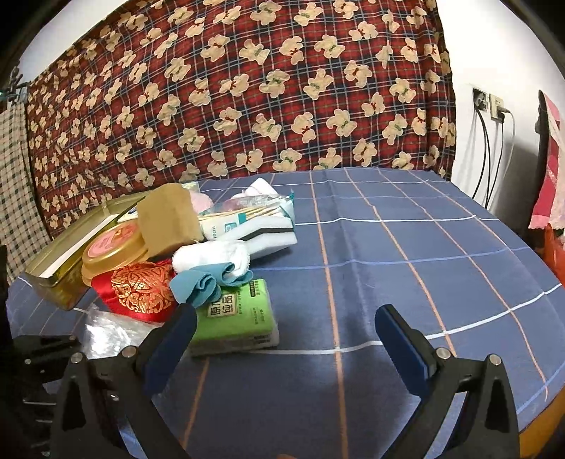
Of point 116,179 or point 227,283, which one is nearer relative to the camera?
point 227,283

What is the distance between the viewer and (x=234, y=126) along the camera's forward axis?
472mm

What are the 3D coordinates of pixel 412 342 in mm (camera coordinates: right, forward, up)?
(51, 70, -40)

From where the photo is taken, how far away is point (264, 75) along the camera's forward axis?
395mm

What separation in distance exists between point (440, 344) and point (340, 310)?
86 mm

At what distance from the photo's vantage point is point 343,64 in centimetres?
37.4

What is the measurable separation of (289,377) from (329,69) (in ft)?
1.895

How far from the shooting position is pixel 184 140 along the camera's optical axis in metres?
0.482

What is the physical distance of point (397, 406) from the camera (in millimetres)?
87

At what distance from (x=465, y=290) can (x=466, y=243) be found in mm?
97

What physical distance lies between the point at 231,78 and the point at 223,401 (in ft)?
1.902

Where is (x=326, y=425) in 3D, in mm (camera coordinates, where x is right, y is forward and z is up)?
(23, 87, -101)

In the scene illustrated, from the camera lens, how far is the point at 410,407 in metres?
0.084

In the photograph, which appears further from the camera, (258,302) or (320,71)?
(320,71)

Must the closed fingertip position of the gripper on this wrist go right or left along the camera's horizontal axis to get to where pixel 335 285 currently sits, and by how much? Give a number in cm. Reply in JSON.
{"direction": "right", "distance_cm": 4.3}

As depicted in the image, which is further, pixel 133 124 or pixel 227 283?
pixel 133 124

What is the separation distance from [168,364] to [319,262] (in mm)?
170

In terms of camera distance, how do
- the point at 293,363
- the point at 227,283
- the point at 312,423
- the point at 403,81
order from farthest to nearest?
the point at 403,81
the point at 227,283
the point at 293,363
the point at 312,423

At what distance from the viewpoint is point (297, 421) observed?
9.1 centimetres

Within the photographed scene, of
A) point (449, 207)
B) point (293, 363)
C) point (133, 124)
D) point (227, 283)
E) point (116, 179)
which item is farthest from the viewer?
point (116, 179)

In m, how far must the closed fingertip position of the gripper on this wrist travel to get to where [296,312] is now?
0.040

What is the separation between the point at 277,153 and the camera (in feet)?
1.705

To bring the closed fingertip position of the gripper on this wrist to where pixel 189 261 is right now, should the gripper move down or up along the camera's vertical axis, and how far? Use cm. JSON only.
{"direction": "up", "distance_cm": 2.1}

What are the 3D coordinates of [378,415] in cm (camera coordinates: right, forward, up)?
(5.3, 8.6, -9.8)

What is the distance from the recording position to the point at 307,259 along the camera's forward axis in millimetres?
221

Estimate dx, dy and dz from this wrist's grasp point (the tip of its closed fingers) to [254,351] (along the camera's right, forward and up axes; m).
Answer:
(-0.023, 0.007, -0.038)

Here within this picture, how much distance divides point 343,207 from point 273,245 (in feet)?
0.559
